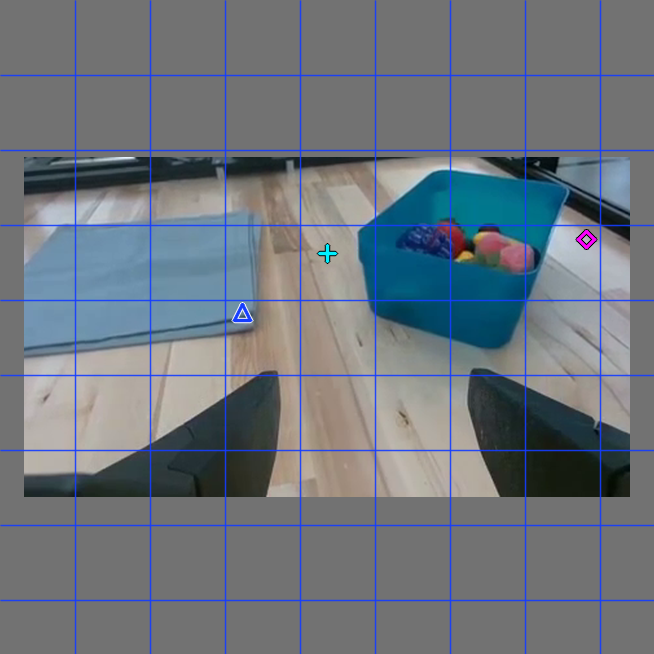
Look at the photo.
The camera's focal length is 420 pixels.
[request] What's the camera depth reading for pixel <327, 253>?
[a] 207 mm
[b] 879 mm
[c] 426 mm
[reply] c
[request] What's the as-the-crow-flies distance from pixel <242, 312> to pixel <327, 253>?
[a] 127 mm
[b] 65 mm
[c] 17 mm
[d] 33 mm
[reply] a
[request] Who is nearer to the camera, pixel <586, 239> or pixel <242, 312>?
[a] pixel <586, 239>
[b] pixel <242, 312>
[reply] b
